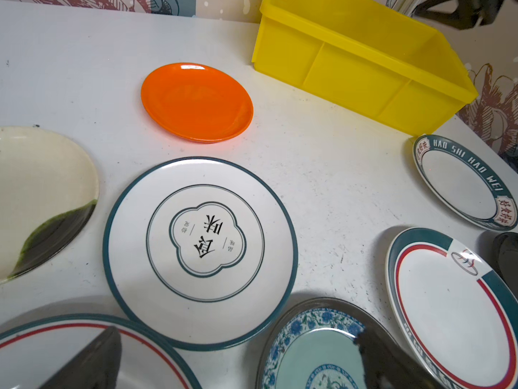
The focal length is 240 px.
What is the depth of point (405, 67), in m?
0.373
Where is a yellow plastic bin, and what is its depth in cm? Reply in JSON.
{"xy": [335, 44], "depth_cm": 37.0}
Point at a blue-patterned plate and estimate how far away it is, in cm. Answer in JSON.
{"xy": [311, 384], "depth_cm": 20.3}
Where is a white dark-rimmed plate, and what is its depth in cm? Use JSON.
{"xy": [201, 255], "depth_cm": 23.5}
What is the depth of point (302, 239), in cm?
27.9
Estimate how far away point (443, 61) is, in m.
0.467
